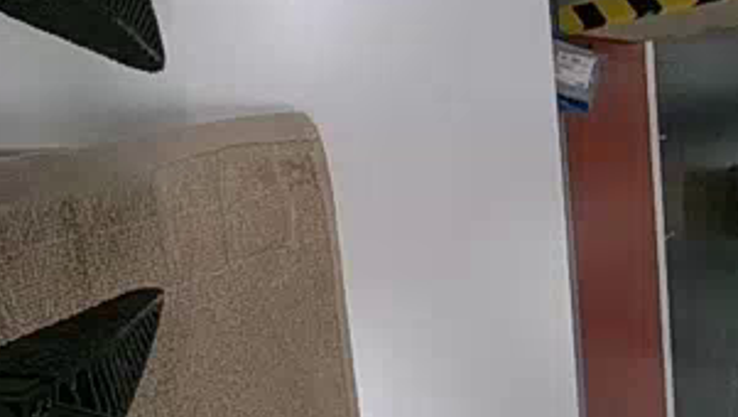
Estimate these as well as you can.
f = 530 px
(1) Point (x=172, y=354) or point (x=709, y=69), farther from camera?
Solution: point (x=709, y=69)
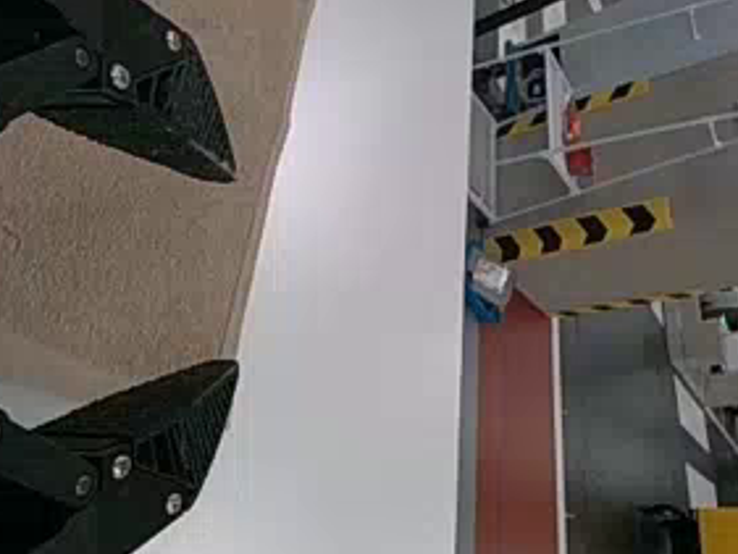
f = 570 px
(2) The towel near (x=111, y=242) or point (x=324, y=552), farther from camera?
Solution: point (x=324, y=552)
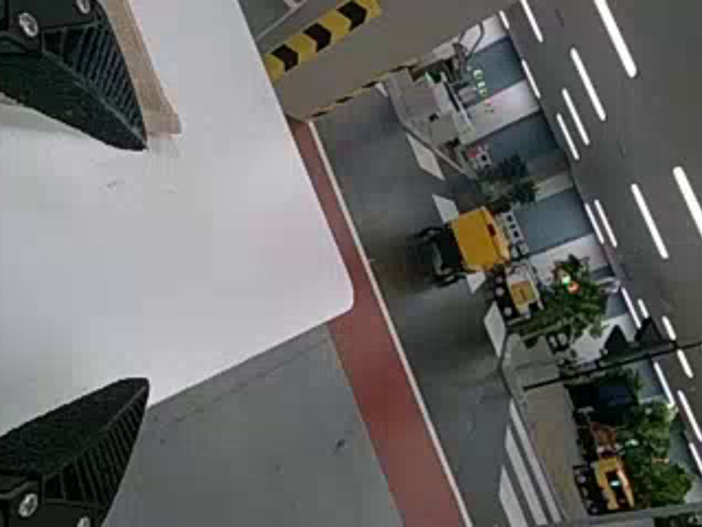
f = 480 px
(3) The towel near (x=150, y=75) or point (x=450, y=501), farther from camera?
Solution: point (x=450, y=501)
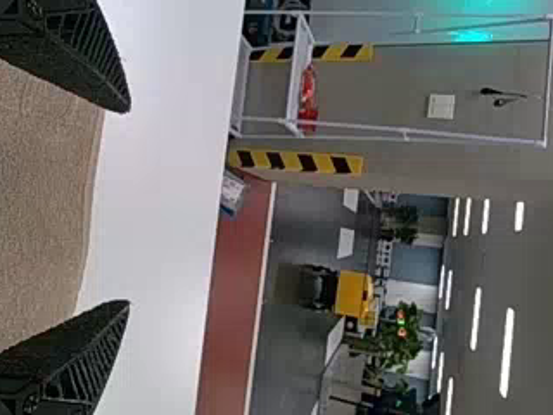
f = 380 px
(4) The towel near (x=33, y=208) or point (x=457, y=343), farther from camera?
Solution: point (x=457, y=343)
